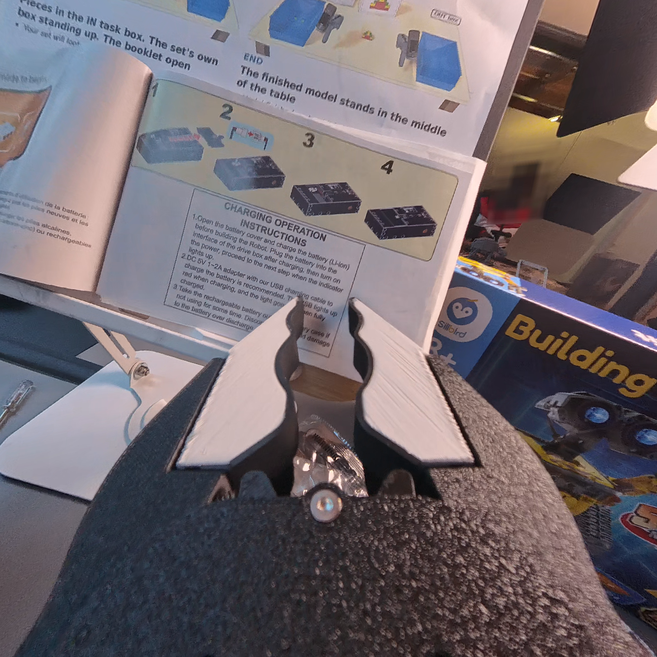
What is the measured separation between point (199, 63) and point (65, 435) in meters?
0.308

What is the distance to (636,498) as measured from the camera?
0.675ft

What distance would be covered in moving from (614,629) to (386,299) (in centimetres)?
12.9

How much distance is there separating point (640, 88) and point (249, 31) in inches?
13.50

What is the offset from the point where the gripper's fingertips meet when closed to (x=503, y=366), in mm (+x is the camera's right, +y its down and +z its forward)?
(139, 44, 66)

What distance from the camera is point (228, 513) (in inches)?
1.99

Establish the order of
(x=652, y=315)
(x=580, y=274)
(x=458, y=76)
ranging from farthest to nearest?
(x=580, y=274) → (x=652, y=315) → (x=458, y=76)

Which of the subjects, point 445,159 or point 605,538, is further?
point 605,538

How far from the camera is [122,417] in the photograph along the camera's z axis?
0.275 meters

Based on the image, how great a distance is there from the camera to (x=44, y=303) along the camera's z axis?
0.499ft

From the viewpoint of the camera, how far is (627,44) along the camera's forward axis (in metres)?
0.222

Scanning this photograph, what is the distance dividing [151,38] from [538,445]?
379 millimetres

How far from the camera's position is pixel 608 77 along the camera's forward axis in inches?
9.57

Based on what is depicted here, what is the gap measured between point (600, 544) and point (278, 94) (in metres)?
0.412

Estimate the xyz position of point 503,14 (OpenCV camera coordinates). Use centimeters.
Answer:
(9.3, -16.7, 14.7)

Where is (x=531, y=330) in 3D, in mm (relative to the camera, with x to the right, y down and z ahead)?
(148, 1, 201)

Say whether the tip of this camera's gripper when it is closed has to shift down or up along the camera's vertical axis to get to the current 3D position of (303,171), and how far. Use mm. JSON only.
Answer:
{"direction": "up", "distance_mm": 72}

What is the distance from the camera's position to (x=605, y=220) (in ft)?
4.153

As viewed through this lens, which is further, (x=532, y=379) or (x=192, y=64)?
(x=532, y=379)

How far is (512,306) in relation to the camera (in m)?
0.203

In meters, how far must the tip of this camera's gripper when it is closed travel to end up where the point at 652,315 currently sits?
1.717

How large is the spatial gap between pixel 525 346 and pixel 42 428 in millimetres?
412

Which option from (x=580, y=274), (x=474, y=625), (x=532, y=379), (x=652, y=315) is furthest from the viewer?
(x=580, y=274)

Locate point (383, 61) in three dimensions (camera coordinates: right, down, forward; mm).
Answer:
(30, -144, 149)

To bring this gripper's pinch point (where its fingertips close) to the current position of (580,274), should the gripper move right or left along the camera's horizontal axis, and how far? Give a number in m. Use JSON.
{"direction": "right", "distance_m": 1.329}

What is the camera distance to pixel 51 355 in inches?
12.46

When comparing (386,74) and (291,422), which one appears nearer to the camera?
(291,422)
